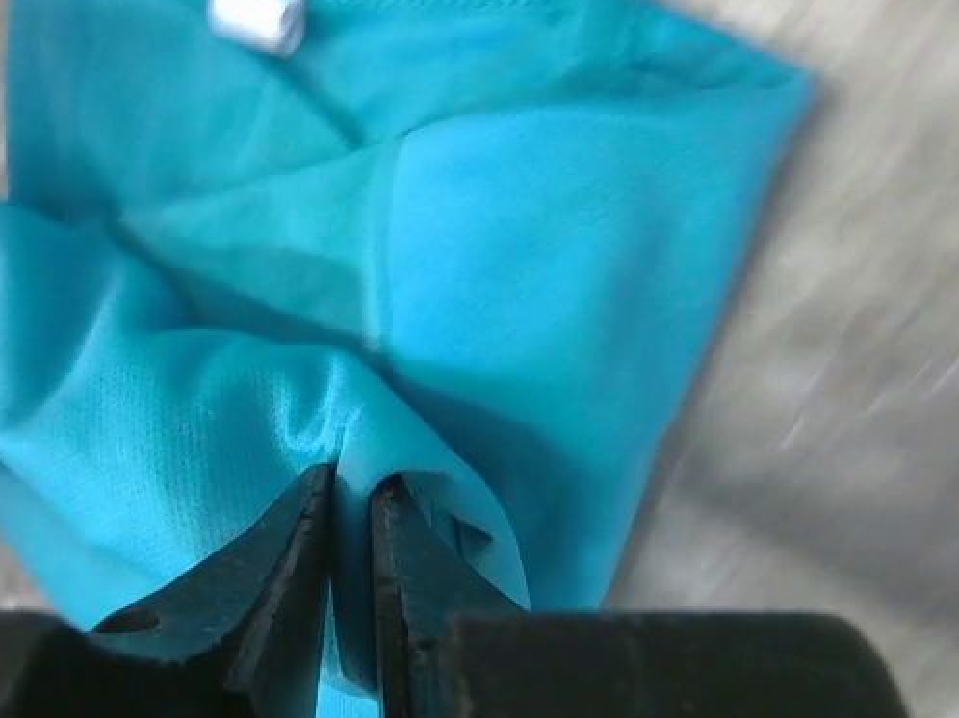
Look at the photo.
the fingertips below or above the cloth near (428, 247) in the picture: below
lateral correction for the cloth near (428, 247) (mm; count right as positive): +15
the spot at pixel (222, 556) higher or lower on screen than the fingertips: lower
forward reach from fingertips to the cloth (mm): 35
